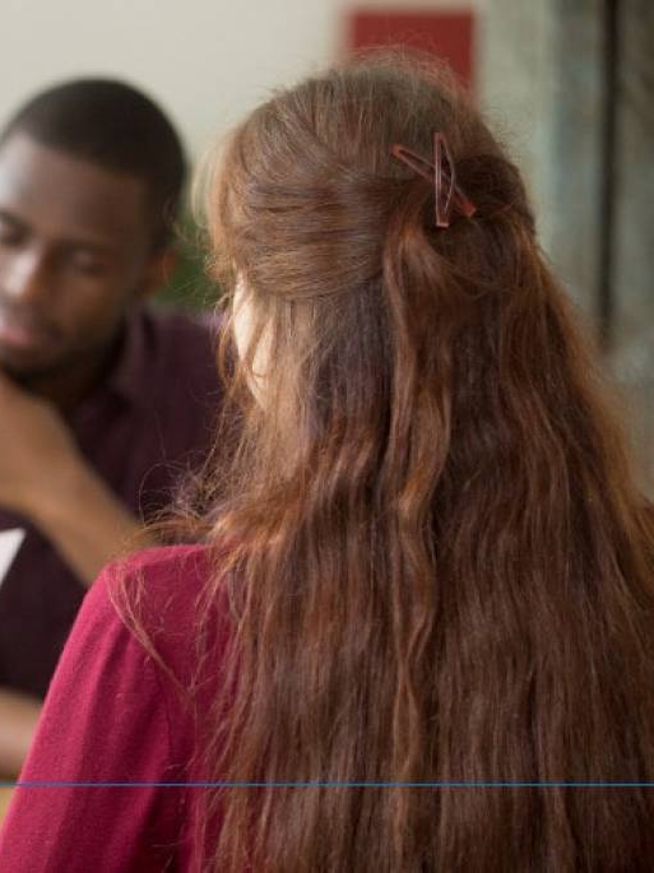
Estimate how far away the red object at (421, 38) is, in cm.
496.5
